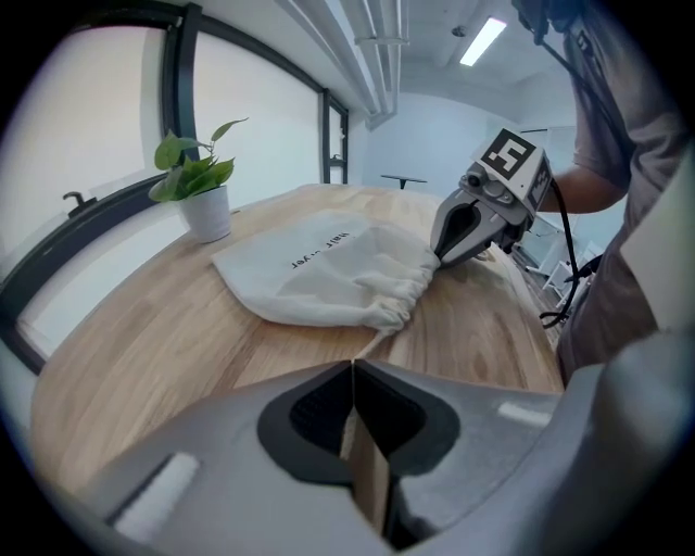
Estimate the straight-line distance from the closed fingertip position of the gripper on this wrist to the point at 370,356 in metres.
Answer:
0.021

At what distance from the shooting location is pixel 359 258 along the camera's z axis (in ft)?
0.628

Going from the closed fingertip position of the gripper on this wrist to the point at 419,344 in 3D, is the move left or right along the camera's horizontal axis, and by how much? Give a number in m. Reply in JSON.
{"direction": "right", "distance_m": 0.050}

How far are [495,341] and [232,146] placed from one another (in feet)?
3.976

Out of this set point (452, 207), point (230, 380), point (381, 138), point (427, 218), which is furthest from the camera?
point (381, 138)

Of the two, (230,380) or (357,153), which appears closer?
(230,380)

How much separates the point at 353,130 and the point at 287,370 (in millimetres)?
3039

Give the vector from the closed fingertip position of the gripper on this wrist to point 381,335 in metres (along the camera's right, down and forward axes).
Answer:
(0.020, -0.007, 0.026)

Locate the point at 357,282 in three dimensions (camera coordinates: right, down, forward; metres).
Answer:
(0.009, 0.002, 0.163)

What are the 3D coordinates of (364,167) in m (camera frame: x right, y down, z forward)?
(0.280, -2.108, 2.683)

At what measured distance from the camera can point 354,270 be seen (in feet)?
0.582

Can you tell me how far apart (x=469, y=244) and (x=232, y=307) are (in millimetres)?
279

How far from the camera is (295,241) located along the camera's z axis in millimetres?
233

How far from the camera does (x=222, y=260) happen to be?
0.195m

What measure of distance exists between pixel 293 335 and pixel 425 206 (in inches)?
23.46

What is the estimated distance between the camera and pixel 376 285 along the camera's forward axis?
0.521 feet

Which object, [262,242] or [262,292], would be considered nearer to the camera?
[262,292]

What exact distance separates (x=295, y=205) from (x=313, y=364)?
0.488m

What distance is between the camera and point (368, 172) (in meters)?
2.749

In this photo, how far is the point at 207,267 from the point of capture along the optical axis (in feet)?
0.657

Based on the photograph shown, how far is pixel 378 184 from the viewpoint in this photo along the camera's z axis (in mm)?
2780

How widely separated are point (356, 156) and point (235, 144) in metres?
2.154

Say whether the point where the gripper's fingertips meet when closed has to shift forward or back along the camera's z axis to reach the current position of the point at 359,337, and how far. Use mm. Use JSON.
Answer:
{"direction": "forward", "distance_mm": 26}

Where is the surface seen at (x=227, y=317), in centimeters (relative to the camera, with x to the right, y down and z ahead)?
(-11.8, 3.6, 13.6)

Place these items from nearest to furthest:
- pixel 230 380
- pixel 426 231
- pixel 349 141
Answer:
pixel 230 380, pixel 426 231, pixel 349 141

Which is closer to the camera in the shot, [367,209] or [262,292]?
[262,292]

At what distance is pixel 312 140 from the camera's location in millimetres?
1350
